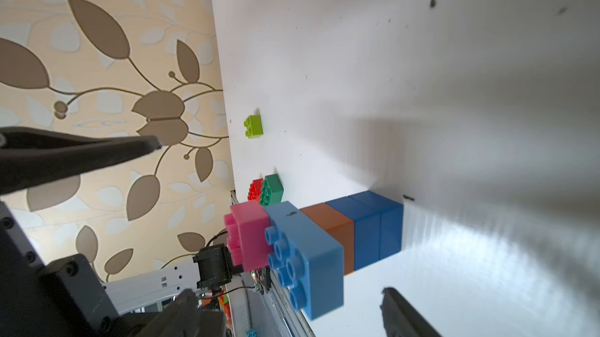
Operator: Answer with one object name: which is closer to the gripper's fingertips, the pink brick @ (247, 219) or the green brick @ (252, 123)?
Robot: the pink brick
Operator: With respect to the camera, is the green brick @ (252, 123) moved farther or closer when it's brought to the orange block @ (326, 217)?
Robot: closer
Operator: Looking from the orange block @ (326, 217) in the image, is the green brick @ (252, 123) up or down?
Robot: up
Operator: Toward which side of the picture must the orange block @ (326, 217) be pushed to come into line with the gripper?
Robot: left
